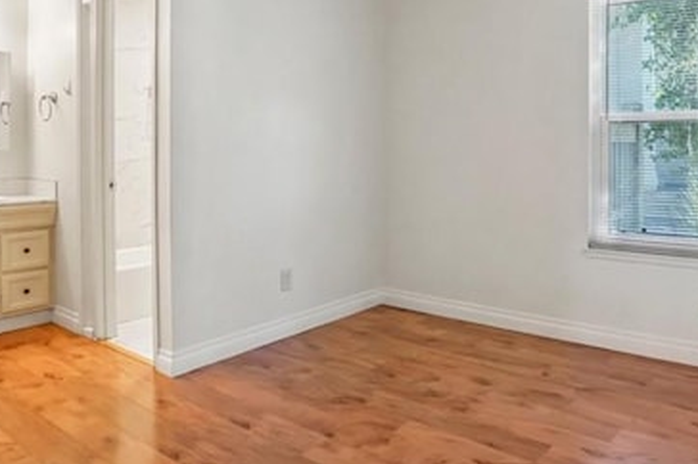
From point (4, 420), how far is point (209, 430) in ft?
2.92

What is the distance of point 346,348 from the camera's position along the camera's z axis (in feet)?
11.9

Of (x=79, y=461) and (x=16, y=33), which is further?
(x=16, y=33)

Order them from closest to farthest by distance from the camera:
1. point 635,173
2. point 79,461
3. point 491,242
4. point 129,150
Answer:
point 79,461
point 635,173
point 491,242
point 129,150

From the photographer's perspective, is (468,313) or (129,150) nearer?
(468,313)

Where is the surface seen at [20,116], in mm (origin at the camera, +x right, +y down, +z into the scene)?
(-2232, -809, 4297)

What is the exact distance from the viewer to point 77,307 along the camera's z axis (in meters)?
4.02

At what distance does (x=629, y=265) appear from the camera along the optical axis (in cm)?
333

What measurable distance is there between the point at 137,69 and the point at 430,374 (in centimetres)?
365

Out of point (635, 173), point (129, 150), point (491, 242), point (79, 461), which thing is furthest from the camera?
point (129, 150)

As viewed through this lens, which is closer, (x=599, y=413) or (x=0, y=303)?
(x=599, y=413)

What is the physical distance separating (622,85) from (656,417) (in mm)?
1760

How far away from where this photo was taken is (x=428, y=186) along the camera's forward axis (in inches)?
166

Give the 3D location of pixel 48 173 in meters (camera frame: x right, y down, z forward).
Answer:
(-1.96, -0.40, 4.18)

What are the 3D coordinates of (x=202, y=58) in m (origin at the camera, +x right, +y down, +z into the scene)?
(-0.77, -0.93, 3.22)

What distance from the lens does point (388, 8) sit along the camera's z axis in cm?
432

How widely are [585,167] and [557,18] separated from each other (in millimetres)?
917

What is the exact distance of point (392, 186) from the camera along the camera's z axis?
176 inches

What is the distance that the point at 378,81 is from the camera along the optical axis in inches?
171

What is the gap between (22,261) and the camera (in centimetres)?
405

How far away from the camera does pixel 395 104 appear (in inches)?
171

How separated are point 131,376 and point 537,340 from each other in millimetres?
2253

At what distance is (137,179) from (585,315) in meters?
3.76
